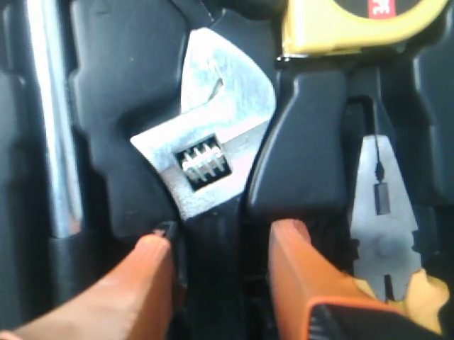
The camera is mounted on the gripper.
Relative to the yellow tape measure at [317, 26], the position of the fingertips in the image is lower.
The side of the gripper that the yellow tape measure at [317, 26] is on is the right.
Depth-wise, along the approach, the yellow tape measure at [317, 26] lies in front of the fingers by 0.01 meters.
